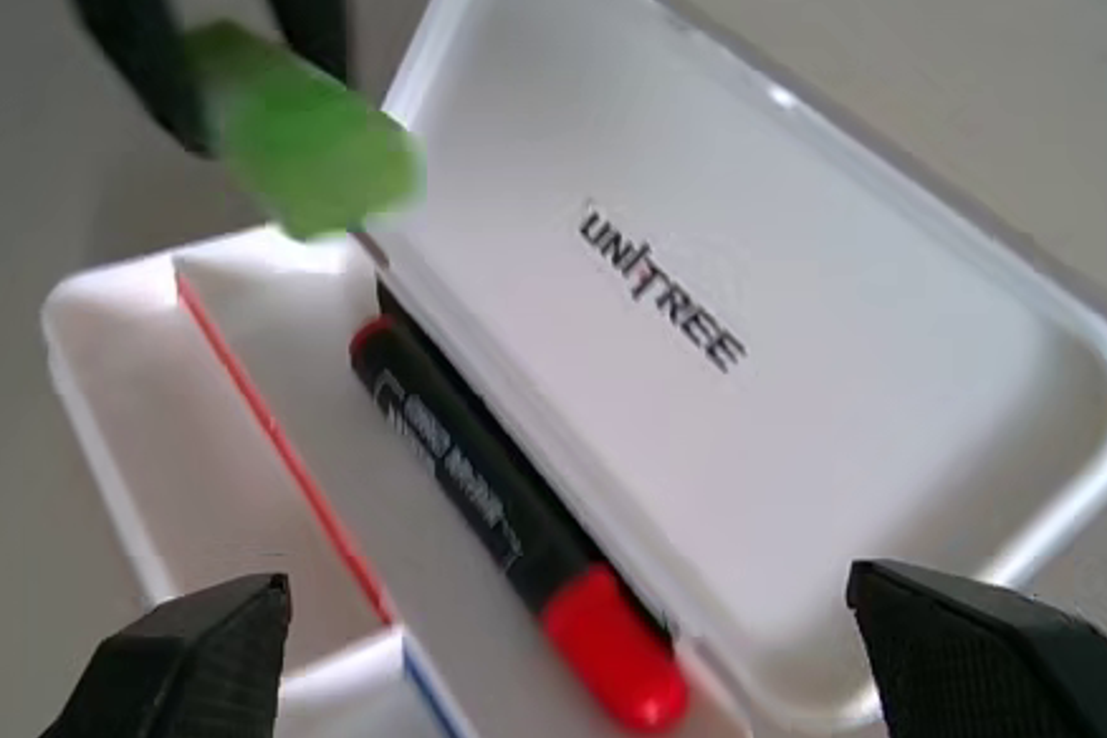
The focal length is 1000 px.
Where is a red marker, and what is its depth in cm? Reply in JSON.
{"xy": [567, 585], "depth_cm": 21.4}
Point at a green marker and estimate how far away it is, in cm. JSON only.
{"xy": [319, 155], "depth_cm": 18.5}
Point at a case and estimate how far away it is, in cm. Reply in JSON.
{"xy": [769, 365], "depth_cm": 19.9}
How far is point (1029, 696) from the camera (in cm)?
7.1
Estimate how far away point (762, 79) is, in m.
0.200
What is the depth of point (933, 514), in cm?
17.7
